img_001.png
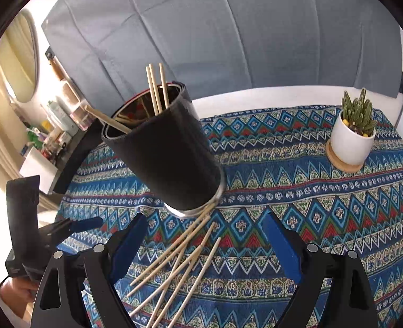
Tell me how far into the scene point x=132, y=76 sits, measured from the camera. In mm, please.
414 millimetres

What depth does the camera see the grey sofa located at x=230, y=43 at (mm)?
307 millimetres

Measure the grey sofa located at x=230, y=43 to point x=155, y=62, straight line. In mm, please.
207 millimetres

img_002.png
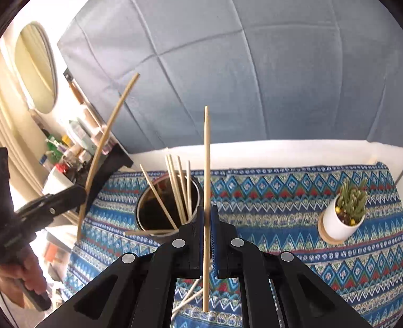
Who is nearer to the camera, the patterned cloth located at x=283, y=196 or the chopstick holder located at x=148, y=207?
The chopstick holder

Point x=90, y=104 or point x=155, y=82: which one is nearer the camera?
Point x=155, y=82

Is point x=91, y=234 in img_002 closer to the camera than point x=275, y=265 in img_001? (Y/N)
N

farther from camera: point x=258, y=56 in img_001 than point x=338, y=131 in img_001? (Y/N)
Y

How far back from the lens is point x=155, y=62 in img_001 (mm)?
376 millimetres

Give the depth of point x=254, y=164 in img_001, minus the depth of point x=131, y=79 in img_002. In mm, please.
-127 millimetres

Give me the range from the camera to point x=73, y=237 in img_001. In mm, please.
294 millimetres

